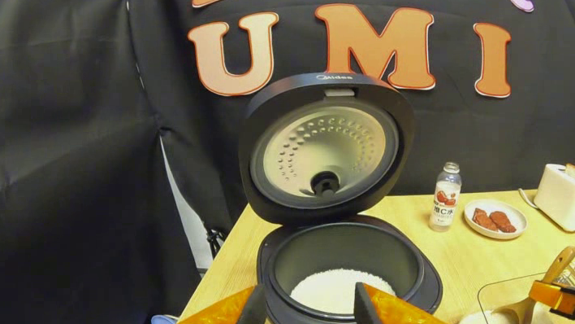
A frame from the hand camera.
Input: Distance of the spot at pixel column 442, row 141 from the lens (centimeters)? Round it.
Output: approximately 69 centimeters
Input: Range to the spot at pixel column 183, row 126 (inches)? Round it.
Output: approximately 36 inches
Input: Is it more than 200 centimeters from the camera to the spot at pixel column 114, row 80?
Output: no
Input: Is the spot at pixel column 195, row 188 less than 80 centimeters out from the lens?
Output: no
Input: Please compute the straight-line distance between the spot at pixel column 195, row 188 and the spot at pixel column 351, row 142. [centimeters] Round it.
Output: approximately 85 centimeters
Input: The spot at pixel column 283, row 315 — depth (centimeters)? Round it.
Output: approximately 23 centimeters
